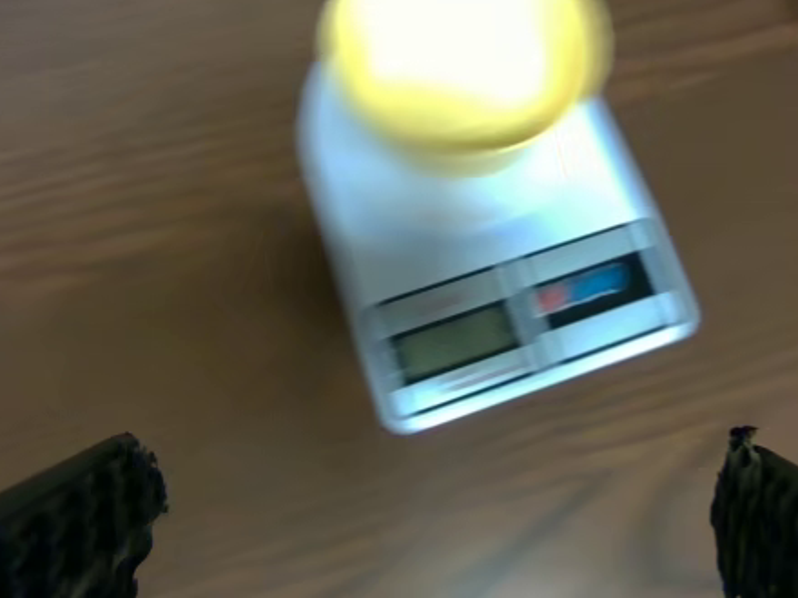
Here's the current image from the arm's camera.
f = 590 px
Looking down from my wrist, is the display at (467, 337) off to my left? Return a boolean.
false
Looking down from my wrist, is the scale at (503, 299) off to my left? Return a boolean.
false
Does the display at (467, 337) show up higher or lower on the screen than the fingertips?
higher
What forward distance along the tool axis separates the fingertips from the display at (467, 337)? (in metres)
approximately 0.166 metres
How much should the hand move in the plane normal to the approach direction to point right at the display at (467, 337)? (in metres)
0.012 metres to the right, 0.078 metres down
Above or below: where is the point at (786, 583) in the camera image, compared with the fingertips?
below
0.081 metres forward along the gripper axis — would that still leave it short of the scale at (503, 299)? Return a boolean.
true
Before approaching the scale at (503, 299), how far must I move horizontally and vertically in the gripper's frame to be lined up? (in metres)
0.030 metres to the right, 0.064 metres down
